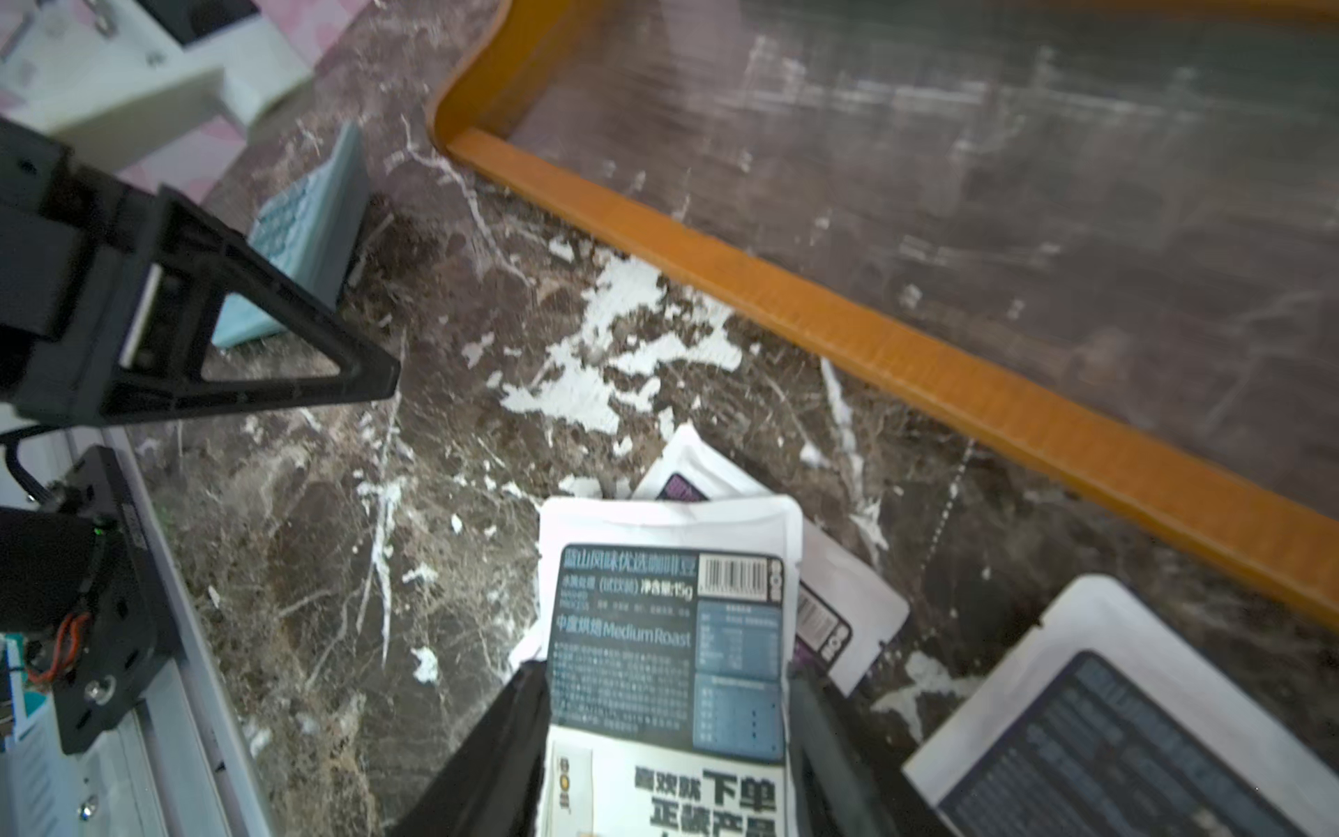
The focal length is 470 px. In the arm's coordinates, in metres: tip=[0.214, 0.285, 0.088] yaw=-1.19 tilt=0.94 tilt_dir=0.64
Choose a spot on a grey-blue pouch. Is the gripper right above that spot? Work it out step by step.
Grey-blue pouch: pixel (666, 594)
Spot straight below the gripper: (725, 676)
Offset right in the image ≈ -0.018 m
Offset up in the image ≈ 0.022 m
Image right, in the arm's axes = (cos(yaw), sin(yaw)) = (cos(-1.19), sin(-1.19)) = (0.372, -0.928)
Image up, in the arm's axes = (-sin(yaw), cos(yaw)) = (0.928, 0.372)
Move = offset right × image right + offset up × image up = -0.018 × (0.372, -0.928) + 0.022 × (0.928, 0.372) = (0.014, 0.025) m
Goal = tip + move = (0.214, 0.285) + (0.014, 0.025) = (0.228, 0.310) m
Distance to move = √(0.014² + 0.025²) = 0.029 m
Lined up (within 0.02 m)? 0.029 ≥ 0.02, so no
